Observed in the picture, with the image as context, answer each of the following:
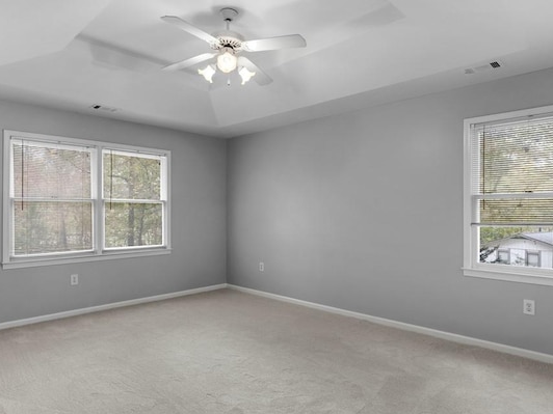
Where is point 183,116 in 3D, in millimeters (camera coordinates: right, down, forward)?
(-1179, -1148, 5107)

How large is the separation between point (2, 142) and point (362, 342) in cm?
422

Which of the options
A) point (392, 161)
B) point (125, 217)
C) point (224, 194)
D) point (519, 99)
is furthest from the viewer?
point (224, 194)

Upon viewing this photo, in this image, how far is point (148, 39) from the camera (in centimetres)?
364

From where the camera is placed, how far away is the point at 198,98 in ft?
16.2

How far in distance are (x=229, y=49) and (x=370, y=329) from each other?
120 inches

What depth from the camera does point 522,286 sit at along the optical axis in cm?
335

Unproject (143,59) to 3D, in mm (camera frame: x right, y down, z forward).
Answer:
(-1331, -1484, 4070)

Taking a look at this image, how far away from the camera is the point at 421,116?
13.2 feet

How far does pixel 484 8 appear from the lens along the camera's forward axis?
261 cm

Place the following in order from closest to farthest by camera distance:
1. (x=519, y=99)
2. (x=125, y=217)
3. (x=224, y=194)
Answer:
(x=519, y=99) → (x=125, y=217) → (x=224, y=194)

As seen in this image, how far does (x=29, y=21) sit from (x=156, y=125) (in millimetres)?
2491

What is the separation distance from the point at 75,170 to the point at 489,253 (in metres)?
4.65

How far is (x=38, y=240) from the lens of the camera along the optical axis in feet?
15.0

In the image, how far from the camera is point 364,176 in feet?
14.9

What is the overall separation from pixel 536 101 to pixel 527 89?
13cm

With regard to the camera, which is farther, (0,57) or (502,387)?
(0,57)

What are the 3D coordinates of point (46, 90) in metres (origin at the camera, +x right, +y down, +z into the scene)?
(-2.28, -1.15, 4.03)

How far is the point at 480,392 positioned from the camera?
267 cm

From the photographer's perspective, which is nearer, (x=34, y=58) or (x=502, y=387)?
(x=502, y=387)

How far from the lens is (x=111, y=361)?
3.30 m

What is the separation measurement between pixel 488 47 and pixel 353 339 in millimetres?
2784

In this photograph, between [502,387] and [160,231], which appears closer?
[502,387]
